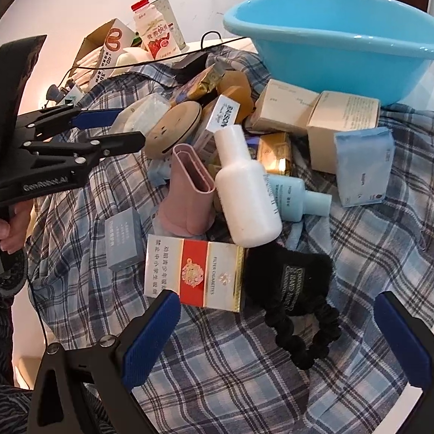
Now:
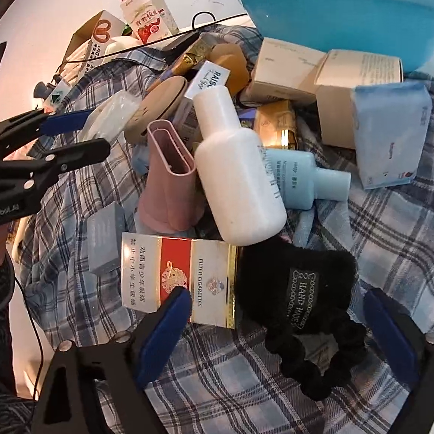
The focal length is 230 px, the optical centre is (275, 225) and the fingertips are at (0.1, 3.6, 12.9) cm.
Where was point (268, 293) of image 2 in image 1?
[267, 282]
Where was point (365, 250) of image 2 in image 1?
[341, 255]
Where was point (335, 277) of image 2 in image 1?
[317, 272]
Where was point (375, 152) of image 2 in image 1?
[351, 180]
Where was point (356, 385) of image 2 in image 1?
[333, 359]
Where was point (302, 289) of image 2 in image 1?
[292, 279]
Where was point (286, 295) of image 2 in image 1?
[280, 284]
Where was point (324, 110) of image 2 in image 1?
[313, 144]
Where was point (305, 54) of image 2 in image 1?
[302, 94]
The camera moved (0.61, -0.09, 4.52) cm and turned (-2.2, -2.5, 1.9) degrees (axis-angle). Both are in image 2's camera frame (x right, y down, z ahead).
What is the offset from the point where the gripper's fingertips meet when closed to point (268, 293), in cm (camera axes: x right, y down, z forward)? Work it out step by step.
Match in image 1: (267, 282)
Lens distortion: small
Corrected for the turn = (267, 282) rotated by (2.2, 2.5, -1.9) degrees = (279, 273)
Disparity in y = 273 - 293 = -20 px
Pixels from centre = 273 - 225 = 48 px
Depth = (focal length * move down - pixels from centre * move ahead) / disparity = (230 * (-0.09) - 48 * 4.52) / (-20) = (-20.7 - 216.96) / (-20) = -237.66 / (-20) = 11.9 cm
Right of the camera = (x - centre x) * depth / focal length = (268 - 275) * 11.9 / 230 = -0.4 cm
Down from the camera = (y - centre y) * depth / focal length = (293 - 225) * 11.9 / 230 = 3.5 cm
Offset = (right, down, depth) - fingertips = (-0.4, 3.5, 11.9) - (0.1, 3.6, 12.9) = (-0.5, -0.1, -1.0) cm
If I closed now, would that point be between the fingertips? yes
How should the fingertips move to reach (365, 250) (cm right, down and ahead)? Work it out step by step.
Match in image 1: (341, 255)
Lens distortion: too large to triangulate
Depth: about 14.7 cm
Right of the camera: about 6.1 cm
Down from the camera: about 1.7 cm
Offset = (right, down, depth) - fingertips = (6.1, 1.7, 14.7) - (0.1, 3.6, 12.9) = (6.0, -1.9, 1.8) cm
If I closed now, would that point be between the fingertips? no
